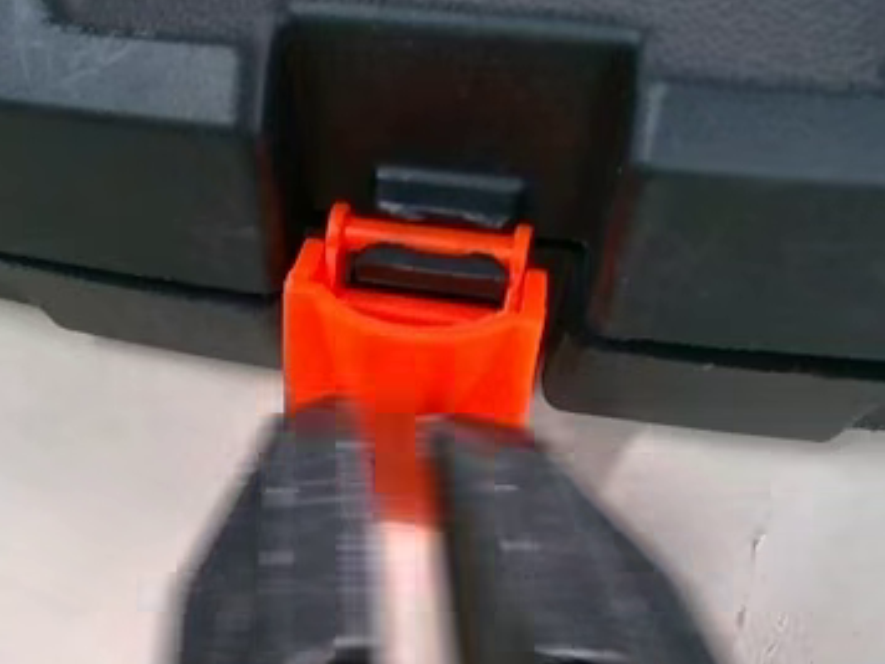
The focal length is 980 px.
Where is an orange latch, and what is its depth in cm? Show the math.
Location: (389, 349)
Endpoints: (285, 350), (534, 380)
Apparent size = √((534 - 285)² + (380 - 350)²) = 251 px
Actual size ≈ 2.7 cm
Depth = focal length × actual size / apparent size = 980 × 2.7 / 251 = 10.5 cm
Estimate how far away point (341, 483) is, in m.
0.089
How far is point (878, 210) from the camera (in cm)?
9.1
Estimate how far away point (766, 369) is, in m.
0.113
